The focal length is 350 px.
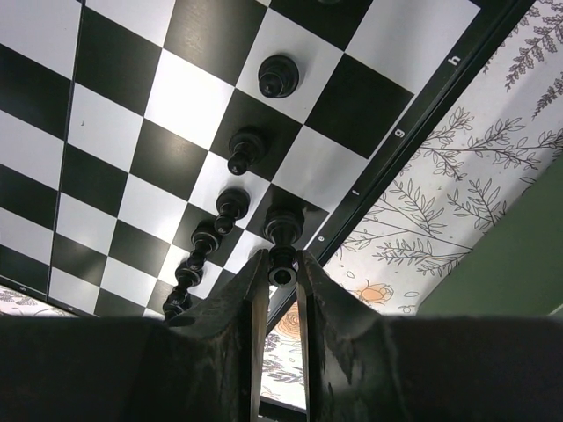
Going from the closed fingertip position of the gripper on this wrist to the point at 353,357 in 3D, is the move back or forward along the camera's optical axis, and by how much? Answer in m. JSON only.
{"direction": "back", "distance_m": 0.096}

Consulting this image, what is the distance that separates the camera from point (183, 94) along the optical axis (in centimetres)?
14.3

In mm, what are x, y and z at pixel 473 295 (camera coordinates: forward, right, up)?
(167, 92, -40)

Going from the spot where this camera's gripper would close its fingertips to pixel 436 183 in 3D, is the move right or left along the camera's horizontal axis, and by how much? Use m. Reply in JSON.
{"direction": "right", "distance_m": 0.076}

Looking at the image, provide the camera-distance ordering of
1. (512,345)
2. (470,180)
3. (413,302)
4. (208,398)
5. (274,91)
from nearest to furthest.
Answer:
(512,345)
(208,398)
(274,91)
(470,180)
(413,302)

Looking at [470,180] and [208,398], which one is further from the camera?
[470,180]

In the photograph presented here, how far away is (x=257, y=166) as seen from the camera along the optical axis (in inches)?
6.16

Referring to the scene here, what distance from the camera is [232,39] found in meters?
0.129

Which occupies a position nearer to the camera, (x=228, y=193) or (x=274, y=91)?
(x=274, y=91)

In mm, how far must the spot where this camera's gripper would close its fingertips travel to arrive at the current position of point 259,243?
34

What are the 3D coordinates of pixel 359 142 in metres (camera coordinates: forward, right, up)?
(0.144, 0.031, 0.030)

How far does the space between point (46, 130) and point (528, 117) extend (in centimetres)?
21.7

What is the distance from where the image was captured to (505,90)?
141 mm

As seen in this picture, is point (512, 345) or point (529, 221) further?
point (529, 221)

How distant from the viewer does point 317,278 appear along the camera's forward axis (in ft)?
0.367

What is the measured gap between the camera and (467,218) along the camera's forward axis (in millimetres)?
175

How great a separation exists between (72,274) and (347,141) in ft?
0.618

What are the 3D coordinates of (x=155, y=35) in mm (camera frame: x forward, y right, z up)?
(132, -50, 69)

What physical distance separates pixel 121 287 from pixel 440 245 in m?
0.192

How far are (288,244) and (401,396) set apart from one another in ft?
0.378

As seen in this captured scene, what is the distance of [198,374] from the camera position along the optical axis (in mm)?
54

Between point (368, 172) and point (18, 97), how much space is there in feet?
0.528

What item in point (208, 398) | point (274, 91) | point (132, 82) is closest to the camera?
point (208, 398)

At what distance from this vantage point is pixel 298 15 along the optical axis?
4.80 inches

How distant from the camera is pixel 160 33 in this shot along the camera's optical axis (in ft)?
0.431

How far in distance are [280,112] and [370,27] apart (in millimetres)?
46

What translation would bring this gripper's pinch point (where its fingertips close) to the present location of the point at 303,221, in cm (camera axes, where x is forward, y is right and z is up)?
(1.9, 1.0, 1.6)
